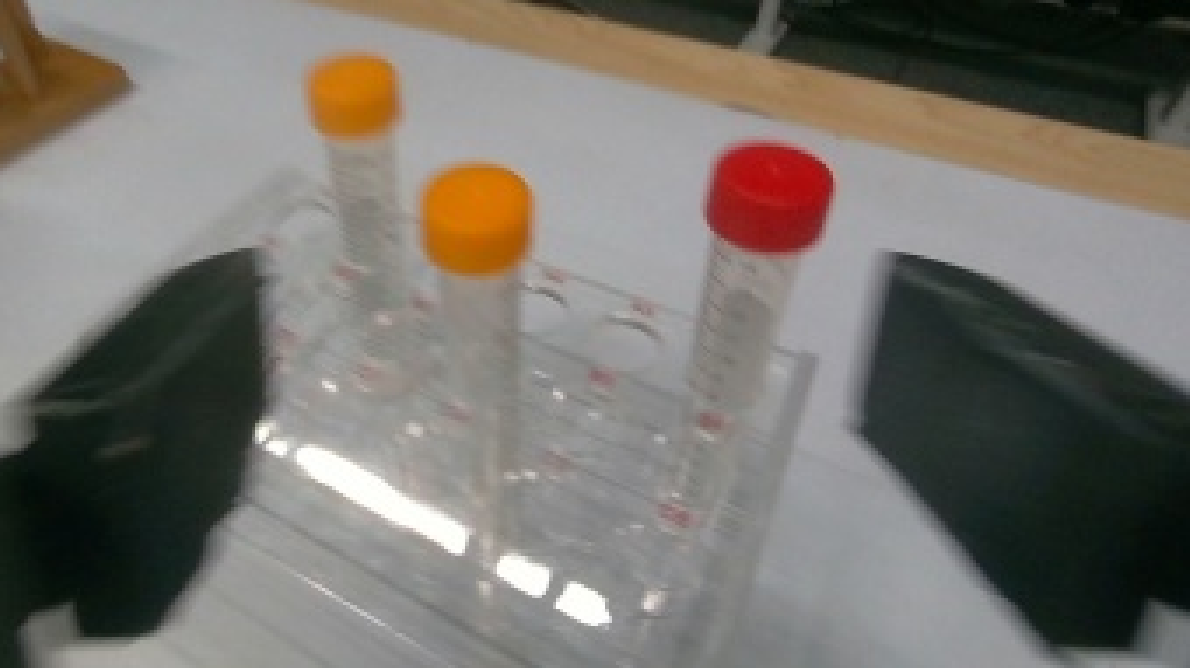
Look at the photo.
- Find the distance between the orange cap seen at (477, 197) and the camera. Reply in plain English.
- 136 millimetres.
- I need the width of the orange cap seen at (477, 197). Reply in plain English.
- Close to 18 millimetres.
